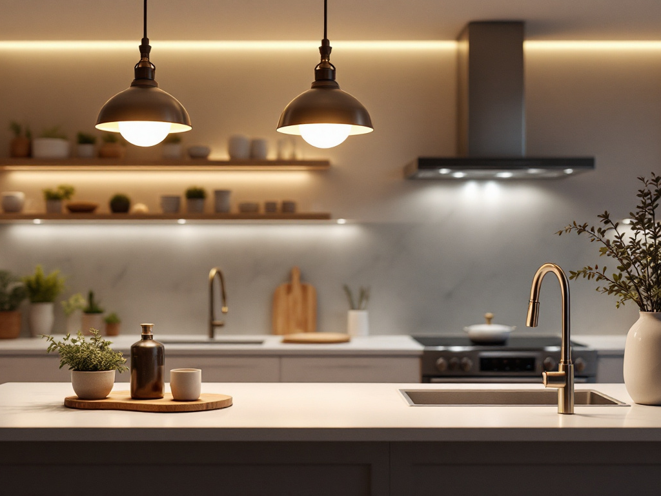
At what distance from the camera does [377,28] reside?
413 centimetres

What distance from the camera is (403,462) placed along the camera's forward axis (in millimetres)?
2010

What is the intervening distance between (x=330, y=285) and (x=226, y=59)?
1.60 metres

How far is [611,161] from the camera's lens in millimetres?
4538

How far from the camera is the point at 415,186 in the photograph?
4549mm

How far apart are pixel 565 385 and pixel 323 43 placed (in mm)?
1306

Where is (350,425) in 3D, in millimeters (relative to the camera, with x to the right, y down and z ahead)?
(55, 479, 1920)

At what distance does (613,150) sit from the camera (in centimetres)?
454

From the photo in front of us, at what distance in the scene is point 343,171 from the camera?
14.9 feet

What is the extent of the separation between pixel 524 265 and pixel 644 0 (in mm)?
1674

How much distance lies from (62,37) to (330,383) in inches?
115

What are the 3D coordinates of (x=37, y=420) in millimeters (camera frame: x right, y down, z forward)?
(-820, 484, 1975)

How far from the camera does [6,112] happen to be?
453 cm

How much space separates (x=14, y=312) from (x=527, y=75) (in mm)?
3509

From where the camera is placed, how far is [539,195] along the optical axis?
4.55m

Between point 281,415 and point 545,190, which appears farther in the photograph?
point 545,190

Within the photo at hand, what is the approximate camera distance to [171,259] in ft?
15.0

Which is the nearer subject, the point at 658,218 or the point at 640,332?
the point at 640,332

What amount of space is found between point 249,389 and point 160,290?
2202mm

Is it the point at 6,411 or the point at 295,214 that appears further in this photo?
the point at 295,214

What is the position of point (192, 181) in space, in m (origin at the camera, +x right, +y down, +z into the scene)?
(-0.89, -0.43, 4.54)
